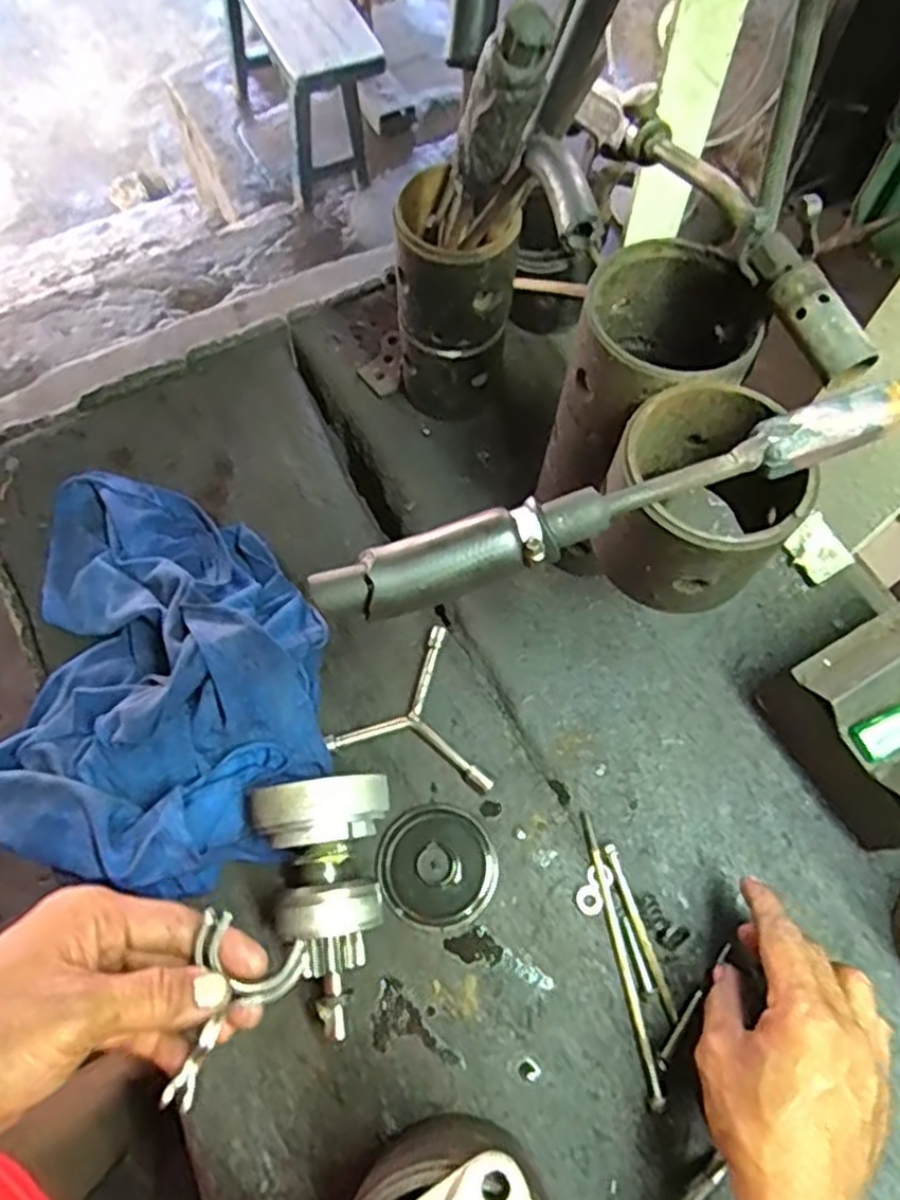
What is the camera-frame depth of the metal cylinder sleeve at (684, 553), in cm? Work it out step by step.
Opposite edges: (705, 382), (703, 612)
Physical size across the view ≈ 11.2 cm
Size in the image = √((705 - 703)² + (612 - 382)²) = 230 px
Focal length ≈ 770 px
Distance from the camera = focal length × physical size / size in the image = 770 × 11.2 / 230 = 37.5 cm
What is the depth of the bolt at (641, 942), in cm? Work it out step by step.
Opposite edges: (606, 844), (674, 1022)
Physical size across the view ≈ 11.8 cm
Size in the image = √((674 - 606)² + (1022 - 844)²) = 191 px
Distance from the camera = focal length × physical size / size in the image = 770 × 11.8 / 191 = 47.6 cm
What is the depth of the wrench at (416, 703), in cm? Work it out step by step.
Opposite edges: (434, 624), (486, 795)
Physical size across the view ≈ 12.1 cm
Size in the image = √((486 - 434)² + (795 - 624)²) = 179 px
Distance from the camera = focal length × physical size / size in the image = 770 × 12.1 / 179 = 52.1 cm
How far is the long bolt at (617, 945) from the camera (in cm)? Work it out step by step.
Opposite edges: (583, 812), (661, 1111)
Physical size across the view ≈ 18.8 cm
Size in the image = √((661 - 583)² + (1111 - 812)²) = 309 px
Distance from the camera = focal length × physical size / size in the image = 770 × 18.8 / 309 = 46.8 cm
